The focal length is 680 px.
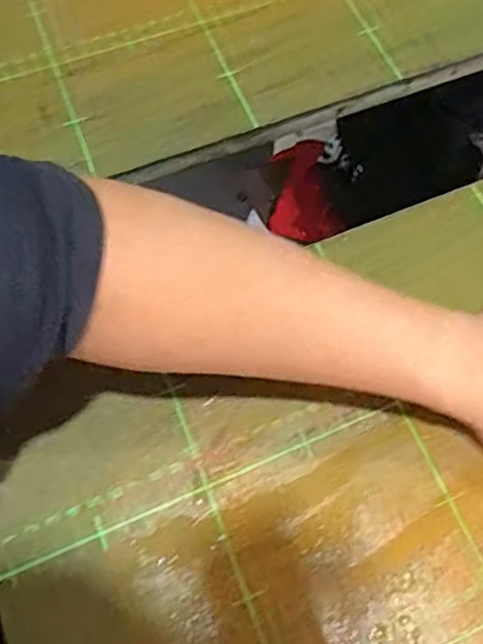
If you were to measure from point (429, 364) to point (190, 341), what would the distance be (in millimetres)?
102

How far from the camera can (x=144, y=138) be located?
41.1 cm

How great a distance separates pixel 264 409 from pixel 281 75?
216 millimetres

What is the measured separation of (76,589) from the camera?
0.322m

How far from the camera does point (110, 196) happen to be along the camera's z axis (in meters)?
0.264

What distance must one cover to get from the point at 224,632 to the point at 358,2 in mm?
384

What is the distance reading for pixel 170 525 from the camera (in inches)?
12.97

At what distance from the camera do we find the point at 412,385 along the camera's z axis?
296 mm

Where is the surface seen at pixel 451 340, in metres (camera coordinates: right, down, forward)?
(0.092, 0.007, 0.294)

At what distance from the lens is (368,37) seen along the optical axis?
431mm

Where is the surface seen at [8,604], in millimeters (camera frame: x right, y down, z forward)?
(-99, 119, 319)

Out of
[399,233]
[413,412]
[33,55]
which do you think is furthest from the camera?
[33,55]

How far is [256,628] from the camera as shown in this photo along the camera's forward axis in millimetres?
312

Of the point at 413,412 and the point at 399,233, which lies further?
the point at 399,233

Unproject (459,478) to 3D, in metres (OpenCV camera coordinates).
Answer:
(0.105, 0.073, 0.329)

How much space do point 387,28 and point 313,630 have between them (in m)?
0.358

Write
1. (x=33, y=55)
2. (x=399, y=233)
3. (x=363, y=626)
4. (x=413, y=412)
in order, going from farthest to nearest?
(x=33, y=55) > (x=399, y=233) > (x=413, y=412) > (x=363, y=626)

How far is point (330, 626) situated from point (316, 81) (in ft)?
0.998

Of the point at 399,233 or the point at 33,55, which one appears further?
the point at 33,55

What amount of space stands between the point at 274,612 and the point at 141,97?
0.973 feet

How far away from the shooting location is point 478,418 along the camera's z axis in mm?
303

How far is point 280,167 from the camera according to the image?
3.535 feet

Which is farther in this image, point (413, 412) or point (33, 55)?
point (33, 55)
